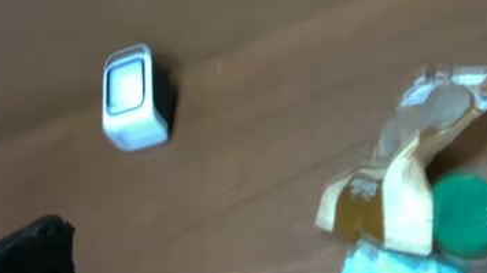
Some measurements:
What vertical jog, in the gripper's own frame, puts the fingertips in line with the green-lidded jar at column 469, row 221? Move the gripper 7 inches down.
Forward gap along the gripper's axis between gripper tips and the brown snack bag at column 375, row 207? Around 9 inches forward.
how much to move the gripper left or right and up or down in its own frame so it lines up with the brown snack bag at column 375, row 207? The gripper should go 2 inches to the right and 8 inches down.
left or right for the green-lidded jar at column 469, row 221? My answer: right.
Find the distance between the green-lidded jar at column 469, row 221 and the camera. Roughly 14 inches from the viewpoint.
